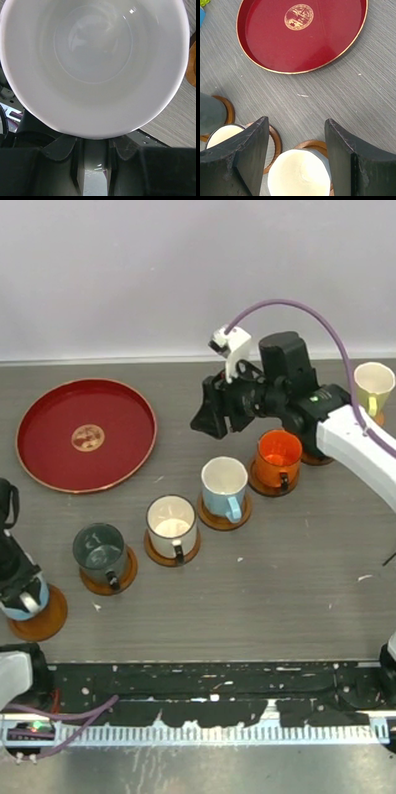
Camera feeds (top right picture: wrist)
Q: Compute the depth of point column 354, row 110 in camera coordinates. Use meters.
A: 0.341 meters
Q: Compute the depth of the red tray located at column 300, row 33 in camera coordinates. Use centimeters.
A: 40.6 centimeters
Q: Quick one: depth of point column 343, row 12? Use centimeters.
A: 39.1 centimeters
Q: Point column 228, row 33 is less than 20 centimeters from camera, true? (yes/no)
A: No
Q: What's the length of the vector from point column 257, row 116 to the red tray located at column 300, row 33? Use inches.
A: 8.3 inches
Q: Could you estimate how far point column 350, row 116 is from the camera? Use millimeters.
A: 341 millimeters
